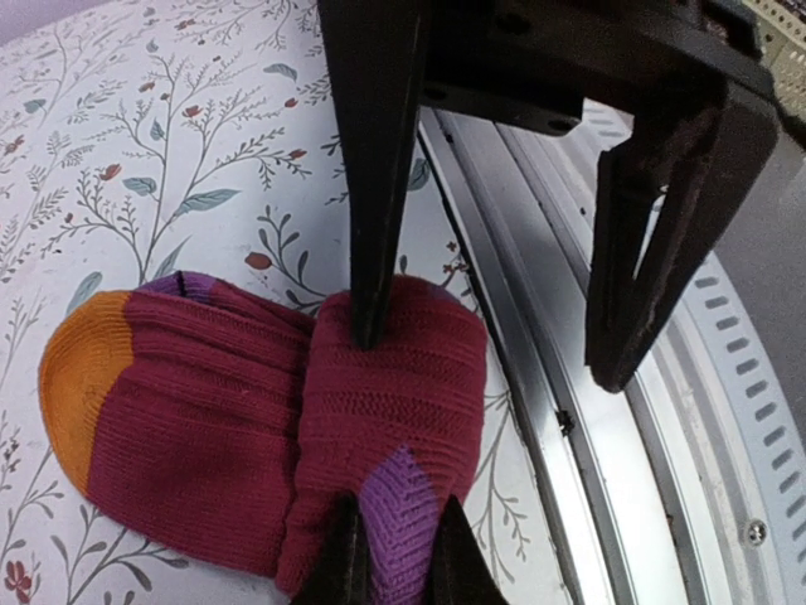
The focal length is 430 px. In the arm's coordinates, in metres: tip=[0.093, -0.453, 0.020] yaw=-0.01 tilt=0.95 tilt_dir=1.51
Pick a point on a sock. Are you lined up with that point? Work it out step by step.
Sock: pixel (171, 378)
Spot straight below the gripper: (394, 513)
Offset right in the image: about -0.065 m
Offset up in the image: about 0.031 m
Image right, in the arm's axes = (cos(yaw), sin(yaw)) = (cos(-0.01), sin(-0.01)) = (1.000, -0.010)
Image up, in the arm's axes = (-sin(yaw), cos(yaw)) = (0.010, 1.000)
Move = offset right * image right + offset up * image up = -0.065 * (1.000, -0.010) + 0.031 * (0.010, 1.000) = (-0.065, 0.032) m
Target = tip + move = (0.093, -0.453) + (-0.065, 0.032) = (0.028, -0.421) m
Length of the move = sqrt((-0.065)^2 + 0.032^2) = 0.072 m
Lined up (within 0.02 m)? 0.072 >= 0.02, so no
